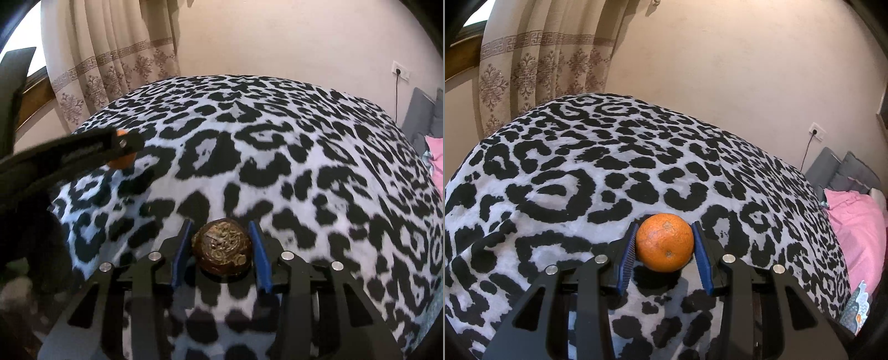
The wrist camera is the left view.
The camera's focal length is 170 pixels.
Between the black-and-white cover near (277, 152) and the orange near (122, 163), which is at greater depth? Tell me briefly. Looks like the black-and-white cover.
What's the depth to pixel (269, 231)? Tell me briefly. Close to 126 mm.
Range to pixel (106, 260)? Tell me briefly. That's 116 mm.
